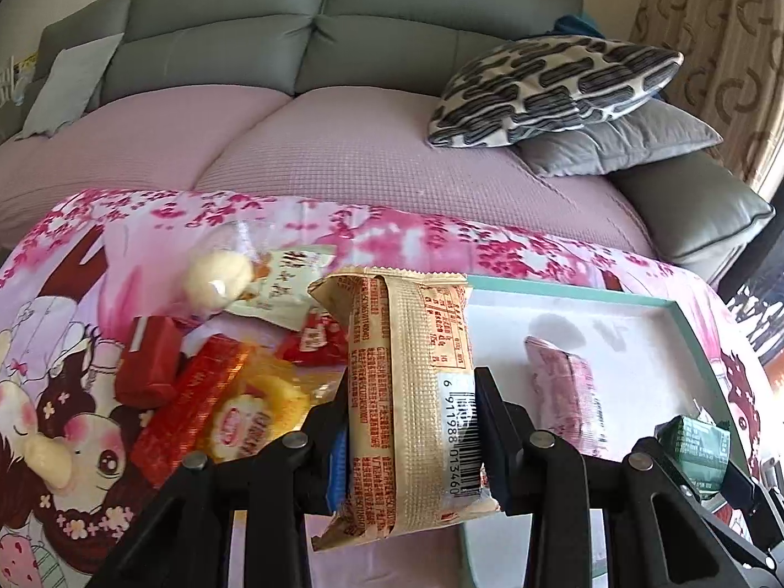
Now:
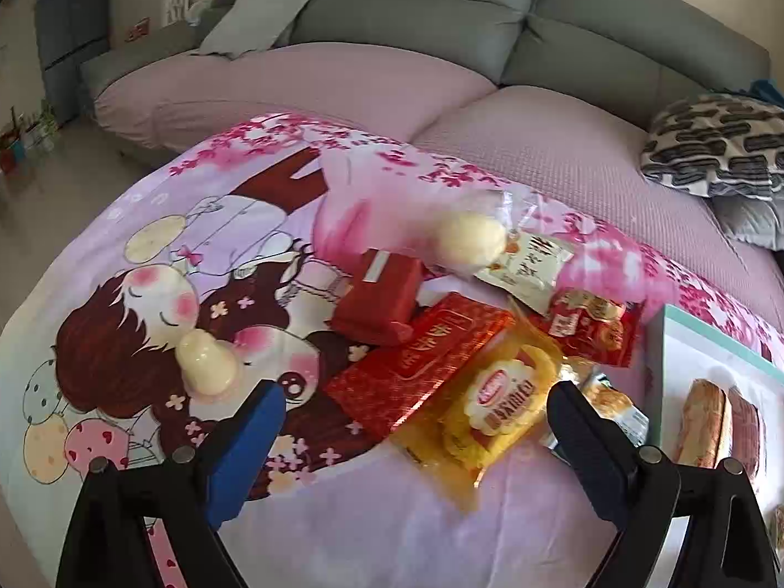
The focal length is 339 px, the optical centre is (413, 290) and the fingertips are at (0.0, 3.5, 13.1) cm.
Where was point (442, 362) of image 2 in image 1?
[196, 412]
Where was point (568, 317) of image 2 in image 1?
[316, 329]
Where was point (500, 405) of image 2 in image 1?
[244, 441]
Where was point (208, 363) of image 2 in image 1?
[48, 462]
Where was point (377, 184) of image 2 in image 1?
[148, 246]
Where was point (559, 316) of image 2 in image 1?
[308, 329]
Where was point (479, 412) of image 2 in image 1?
[228, 452]
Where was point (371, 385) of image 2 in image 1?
[154, 446]
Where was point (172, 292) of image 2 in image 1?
[16, 405]
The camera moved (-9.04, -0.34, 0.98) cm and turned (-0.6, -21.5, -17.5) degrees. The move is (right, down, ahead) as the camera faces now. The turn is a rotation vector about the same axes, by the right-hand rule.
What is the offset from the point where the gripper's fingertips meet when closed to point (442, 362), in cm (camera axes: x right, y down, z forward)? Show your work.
Match in image 1: (196, 412)
Lens distortion: too large to triangulate
Estimated depth ≈ 18.4 cm
Right of the camera = (x - centre x) × depth / focal length = (442 - 413) × 18.4 / 339 = 1.6 cm
Down from the camera = (y - centre y) × depth / focal length = (362 - 290) × 18.4 / 339 = 3.9 cm
Offset = (right, down, depth) - fingertips = (1.6, 3.9, 18.4) - (0.0, 3.5, 13.1) = (1.6, 0.4, 5.3) cm
Between the fingers? no
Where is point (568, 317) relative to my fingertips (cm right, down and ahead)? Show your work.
Match in image 1: (316, 329)
Lens distortion: too large to triangulate
Estimated depth ≈ 21.1 cm
Right of the camera ≈ 10.4 cm
Down from the camera ≈ 1.8 cm
Offset = (right, down, depth) - fingertips = (10.4, 1.8, 21.1) - (0.0, 3.5, 13.1) = (10.4, -1.7, 8.0) cm
Between the fingers? no
